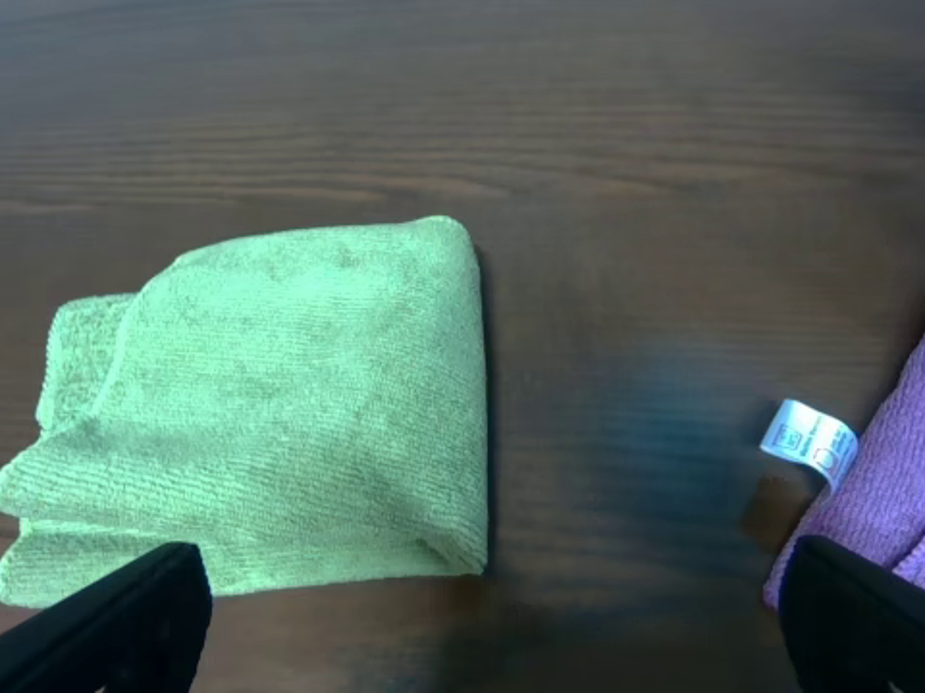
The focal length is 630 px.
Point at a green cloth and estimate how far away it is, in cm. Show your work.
Pixel: (261, 407)
Opposite edges: (40, 432), (484, 392)
Apparent span = sqrt((484 - 40)^2 + (432 - 392)^2) = 446 px
Physical span ≈ 14.6 cm
Depth = focal length * physical span / apparent span = 630 * 14.6 / 446 = 20.6 cm
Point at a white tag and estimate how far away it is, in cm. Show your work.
Pixel: (810, 439)
Opposite edges: (774, 420), (850, 463)
Apparent span = sqrt((850 - 774)^2 + (463 - 420)^2) = 87 px
Physical span ≈ 2.6 cm
Depth = focal length * physical span / apparent span = 630 * 2.6 / 87 = 18.8 cm
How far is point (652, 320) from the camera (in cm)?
24.5
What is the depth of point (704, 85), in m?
0.330
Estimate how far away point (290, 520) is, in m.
0.172
